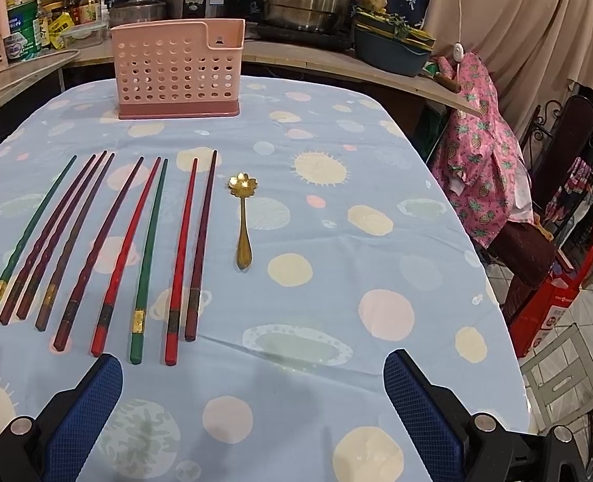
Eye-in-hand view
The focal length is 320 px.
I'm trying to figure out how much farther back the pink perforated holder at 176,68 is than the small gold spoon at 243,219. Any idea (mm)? That's about 91 millimeters.
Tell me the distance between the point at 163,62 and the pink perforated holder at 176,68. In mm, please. The distance is about 21 millimeters.
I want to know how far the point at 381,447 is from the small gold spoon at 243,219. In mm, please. ~218 millimeters
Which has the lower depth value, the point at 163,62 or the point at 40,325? That would be the point at 40,325.
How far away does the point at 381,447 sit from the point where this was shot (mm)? The camera is 167 millimeters from the point at 381,447.
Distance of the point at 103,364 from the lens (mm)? Around 85 millimeters.
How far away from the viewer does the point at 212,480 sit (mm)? 138 millimeters from the camera.
